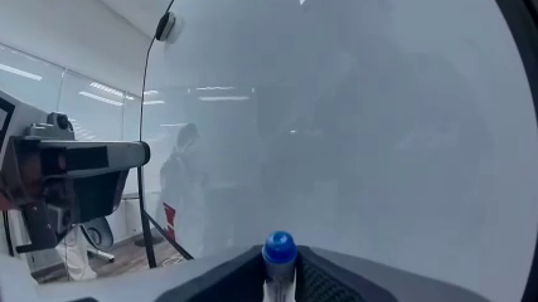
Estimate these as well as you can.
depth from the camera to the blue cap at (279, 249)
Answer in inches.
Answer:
The camera is 3.7in from the blue cap at (279, 249).
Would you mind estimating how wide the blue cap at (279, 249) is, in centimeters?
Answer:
I'd say 1.7cm.
